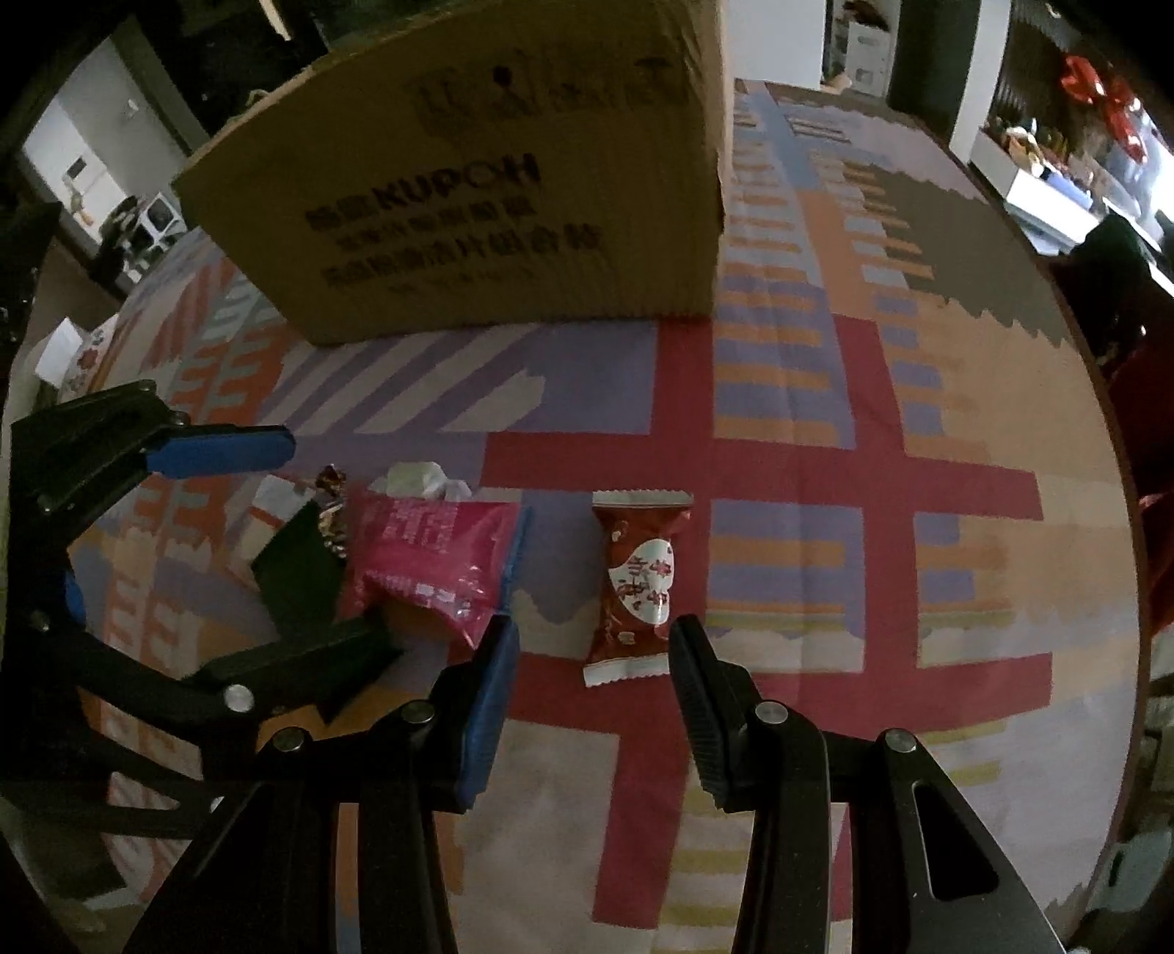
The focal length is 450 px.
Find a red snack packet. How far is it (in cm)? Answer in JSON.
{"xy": [642, 521], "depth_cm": 15.1}
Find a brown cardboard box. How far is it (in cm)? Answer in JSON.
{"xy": [503, 160], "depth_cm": 11.5}
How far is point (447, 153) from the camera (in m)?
0.11
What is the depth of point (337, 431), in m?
0.21
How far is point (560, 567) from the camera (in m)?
0.17
